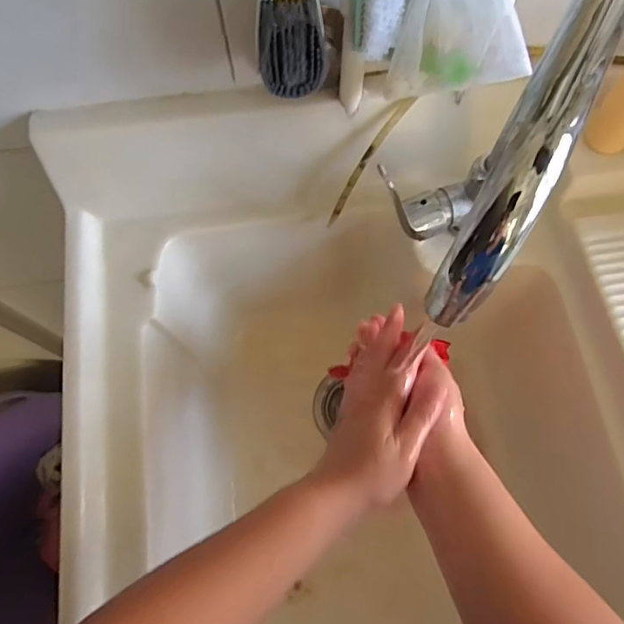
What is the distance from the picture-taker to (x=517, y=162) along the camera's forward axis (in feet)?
0.58

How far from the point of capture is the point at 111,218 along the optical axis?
0.52m

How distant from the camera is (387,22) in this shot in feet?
1.16

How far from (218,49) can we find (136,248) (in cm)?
20.7

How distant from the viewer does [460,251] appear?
0.638ft

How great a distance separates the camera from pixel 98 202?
1.670 ft

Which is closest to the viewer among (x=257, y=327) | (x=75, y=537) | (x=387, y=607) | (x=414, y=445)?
(x=414, y=445)

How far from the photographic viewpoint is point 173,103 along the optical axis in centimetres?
47.2

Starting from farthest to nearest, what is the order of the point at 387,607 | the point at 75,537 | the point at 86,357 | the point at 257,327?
1. the point at 257,327
2. the point at 387,607
3. the point at 86,357
4. the point at 75,537

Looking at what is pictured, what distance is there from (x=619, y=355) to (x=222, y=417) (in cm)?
49.5

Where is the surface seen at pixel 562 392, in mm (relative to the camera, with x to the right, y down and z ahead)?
(255, 80, 520)

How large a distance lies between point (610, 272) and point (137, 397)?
1.457ft

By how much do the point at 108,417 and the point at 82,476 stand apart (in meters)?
0.05

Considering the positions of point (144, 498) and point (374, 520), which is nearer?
point (144, 498)

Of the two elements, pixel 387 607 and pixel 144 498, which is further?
pixel 387 607

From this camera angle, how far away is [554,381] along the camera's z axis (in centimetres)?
52.8

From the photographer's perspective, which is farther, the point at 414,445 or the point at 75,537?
the point at 75,537

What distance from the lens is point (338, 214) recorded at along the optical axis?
0.52 m

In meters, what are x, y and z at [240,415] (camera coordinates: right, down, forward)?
(-0.098, 0.142, 0.736)

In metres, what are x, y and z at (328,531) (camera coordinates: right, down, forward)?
(0.011, 0.136, 0.331)

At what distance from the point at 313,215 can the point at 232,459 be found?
0.39 m

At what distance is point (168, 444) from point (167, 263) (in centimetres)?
17.4

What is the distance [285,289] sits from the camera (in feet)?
2.23
